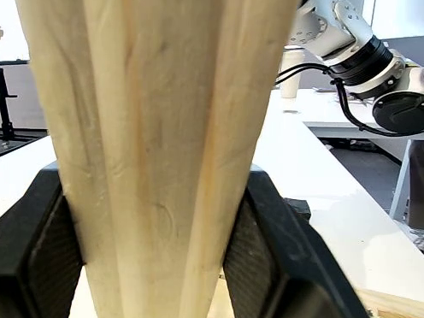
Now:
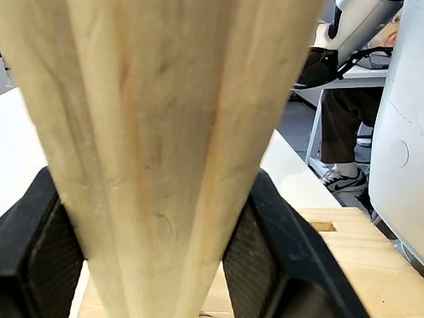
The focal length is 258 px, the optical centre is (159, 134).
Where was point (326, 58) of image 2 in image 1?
[423, 104]
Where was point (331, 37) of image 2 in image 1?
out of view
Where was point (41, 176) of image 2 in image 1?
on the gripper
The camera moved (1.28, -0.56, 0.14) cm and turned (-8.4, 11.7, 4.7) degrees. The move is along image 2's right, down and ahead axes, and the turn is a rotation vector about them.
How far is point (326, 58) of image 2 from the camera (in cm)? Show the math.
In image 1: (423, 104)
Lens distortion: small
Without the rotation = (423, 104) rotated by (8.4, -11.7, -4.7) degrees = (335, 56)
Parallax in x = 335 - 326 = 9 px, too small to triangulate
Depth by eye: about 41.2 cm
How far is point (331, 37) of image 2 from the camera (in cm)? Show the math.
In image 1: out of view, so can't triangulate
Depth by eye: about 40.4 cm
